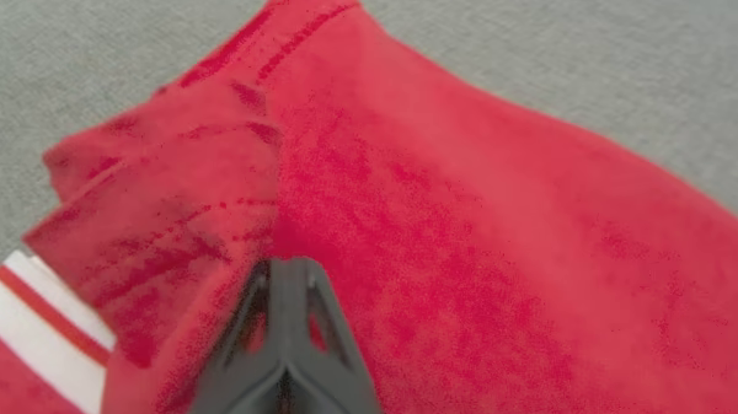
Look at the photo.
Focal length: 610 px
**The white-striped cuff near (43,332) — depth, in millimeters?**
I'd say 123 mm.

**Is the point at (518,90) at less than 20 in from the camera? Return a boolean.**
True

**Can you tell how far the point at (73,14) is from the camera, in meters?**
Roughly 0.238 m from the viewpoint.

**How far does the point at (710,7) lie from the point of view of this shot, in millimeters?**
Somewhere near 247 mm.

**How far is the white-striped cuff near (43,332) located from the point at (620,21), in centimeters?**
22.0 cm

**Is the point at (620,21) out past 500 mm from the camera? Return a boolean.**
False

